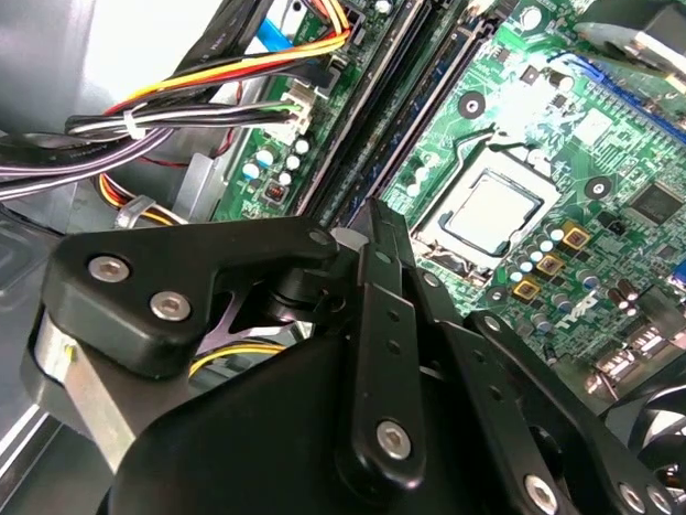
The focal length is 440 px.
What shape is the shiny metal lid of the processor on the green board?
Roughly square

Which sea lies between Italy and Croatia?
The Adriatic Sea lies between Italy and Croatia.

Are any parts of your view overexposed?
Yes, the bare metal near the top left is washed out to white.

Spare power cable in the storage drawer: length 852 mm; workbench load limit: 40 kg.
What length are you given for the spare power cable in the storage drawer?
852 mm

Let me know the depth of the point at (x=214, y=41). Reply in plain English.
Along the camera's viewing axis, the point at (x=214, y=41) is 13.6 centimetres out.

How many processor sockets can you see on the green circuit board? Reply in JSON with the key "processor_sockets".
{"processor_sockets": 1}

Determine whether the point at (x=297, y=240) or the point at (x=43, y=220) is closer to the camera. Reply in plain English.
When the point at (x=297, y=240) and the point at (x=43, y=220) are compared by distance to the camera, the closer is the point at (x=297, y=240).

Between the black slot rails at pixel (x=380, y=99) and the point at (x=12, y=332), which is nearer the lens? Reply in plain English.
Looking at the point at (x=12, y=332) and the black slot rails at pixel (x=380, y=99), the camera sits closer to the point at (x=12, y=332).

